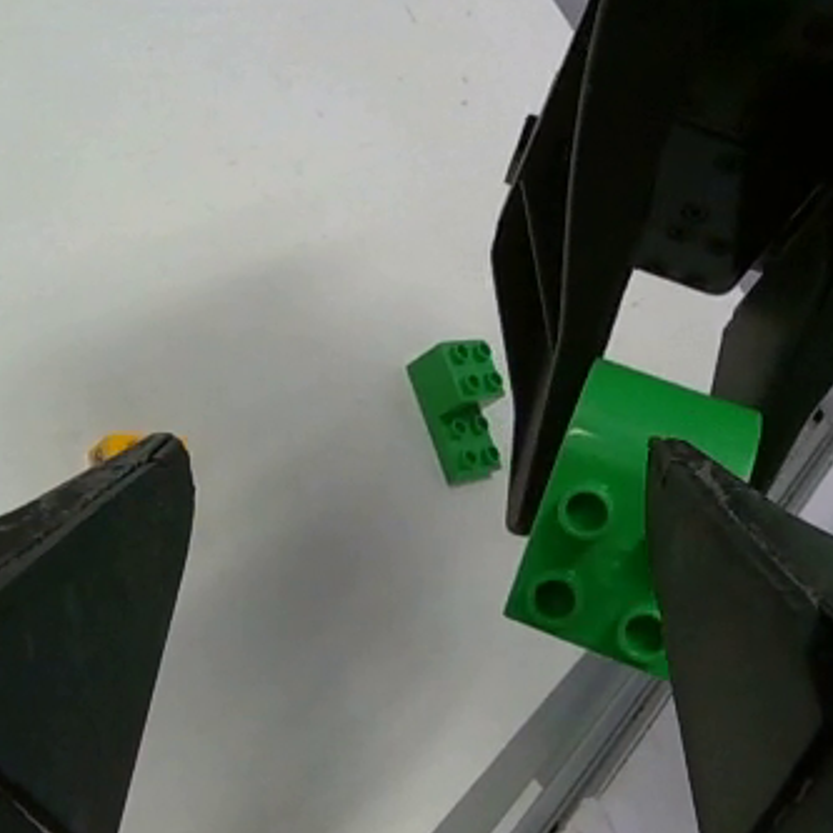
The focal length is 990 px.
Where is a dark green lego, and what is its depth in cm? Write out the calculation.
Pixel: (454, 378)
Endpoints: (442, 343), (490, 475)
Size in the image = √((490 − 442)² + (475 − 343)²) = 140 px
True size ≈ 7.0 cm
Distance from the camera = focal length × true size ÷ size in the image = 990 × 7.0 ÷ 140 = 49.5 cm
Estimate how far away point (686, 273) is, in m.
0.239
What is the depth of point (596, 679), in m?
0.489
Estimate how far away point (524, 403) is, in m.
0.215
